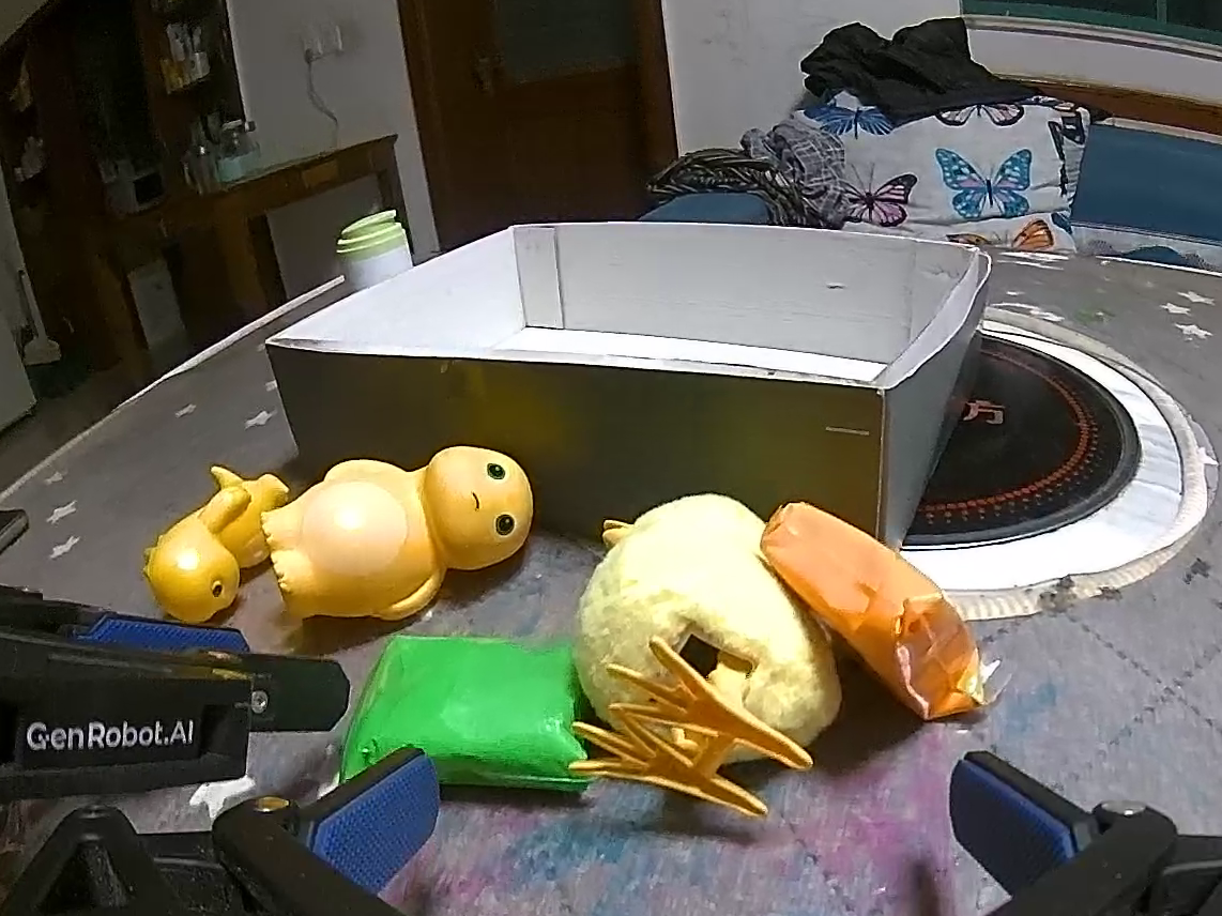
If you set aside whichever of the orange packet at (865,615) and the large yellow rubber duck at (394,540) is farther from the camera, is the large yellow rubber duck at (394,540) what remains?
no

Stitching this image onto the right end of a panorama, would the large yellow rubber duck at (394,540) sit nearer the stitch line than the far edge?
yes

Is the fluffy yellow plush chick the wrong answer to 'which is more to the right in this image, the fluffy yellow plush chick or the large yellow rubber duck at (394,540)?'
no

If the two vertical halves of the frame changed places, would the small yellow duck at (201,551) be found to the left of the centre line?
no

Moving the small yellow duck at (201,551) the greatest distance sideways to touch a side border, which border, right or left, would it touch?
right

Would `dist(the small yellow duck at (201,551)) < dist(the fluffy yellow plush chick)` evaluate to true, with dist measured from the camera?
no

